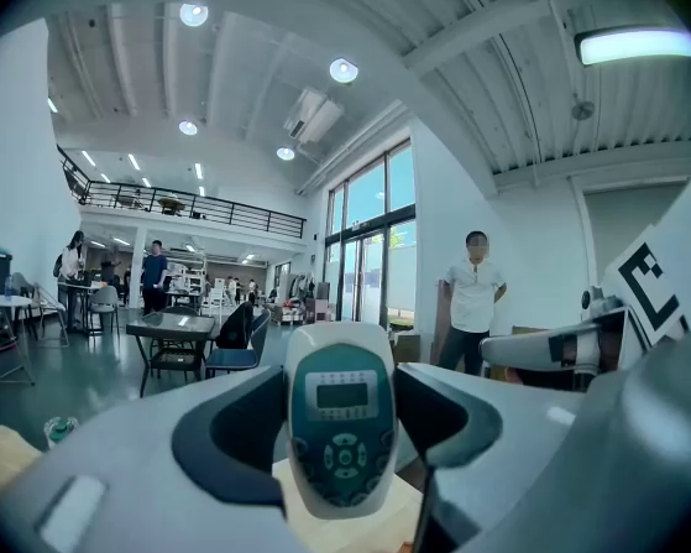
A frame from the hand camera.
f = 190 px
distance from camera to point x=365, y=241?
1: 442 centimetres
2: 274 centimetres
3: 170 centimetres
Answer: 1
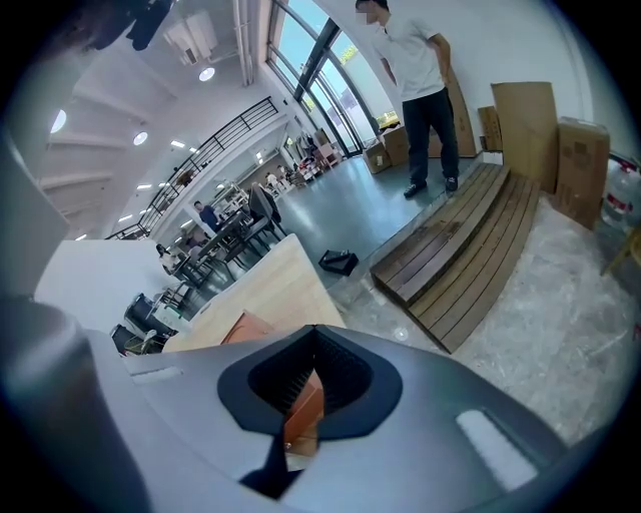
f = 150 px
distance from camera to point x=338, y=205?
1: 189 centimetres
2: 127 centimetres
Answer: 1
